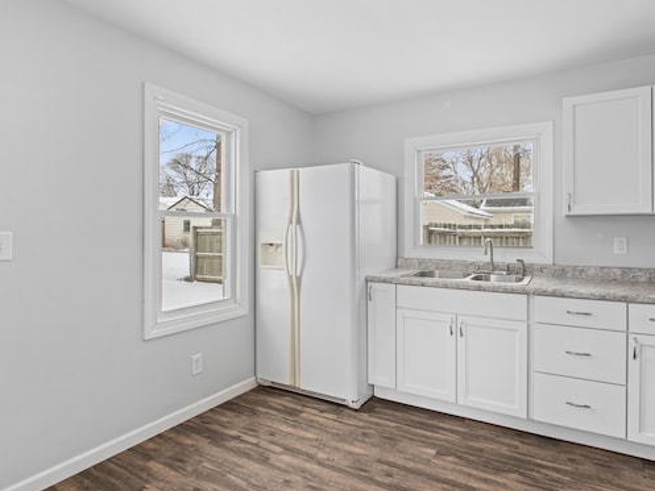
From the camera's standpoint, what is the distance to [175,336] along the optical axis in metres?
2.69

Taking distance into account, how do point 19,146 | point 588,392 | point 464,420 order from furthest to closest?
point 464,420
point 588,392
point 19,146

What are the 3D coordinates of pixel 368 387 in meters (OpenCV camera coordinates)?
(0.31, 1.06, 3.07)

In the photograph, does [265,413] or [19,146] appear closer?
[19,146]

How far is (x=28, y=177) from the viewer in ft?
6.47

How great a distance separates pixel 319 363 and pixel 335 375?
146mm

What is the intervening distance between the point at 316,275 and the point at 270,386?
1.03m

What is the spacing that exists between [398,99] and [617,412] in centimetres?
272

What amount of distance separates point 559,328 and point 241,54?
2.60 metres

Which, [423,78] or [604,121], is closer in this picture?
[604,121]

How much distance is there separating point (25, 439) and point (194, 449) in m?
0.81

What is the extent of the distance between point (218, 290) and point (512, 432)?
7.25ft

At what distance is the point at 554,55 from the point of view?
2.58 metres

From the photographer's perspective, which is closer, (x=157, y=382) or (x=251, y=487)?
(x=251, y=487)

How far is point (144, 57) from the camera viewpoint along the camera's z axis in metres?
2.44

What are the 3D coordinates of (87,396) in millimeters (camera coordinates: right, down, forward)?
(-1256, 794, 2231)

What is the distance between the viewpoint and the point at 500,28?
2.24m

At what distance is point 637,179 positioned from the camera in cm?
238

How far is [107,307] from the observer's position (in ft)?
7.56

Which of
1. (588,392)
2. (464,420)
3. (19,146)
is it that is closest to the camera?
(19,146)

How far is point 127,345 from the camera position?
241 centimetres

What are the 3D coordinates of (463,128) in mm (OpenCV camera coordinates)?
(1105, -954, 3238)

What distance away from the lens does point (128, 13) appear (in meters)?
2.17
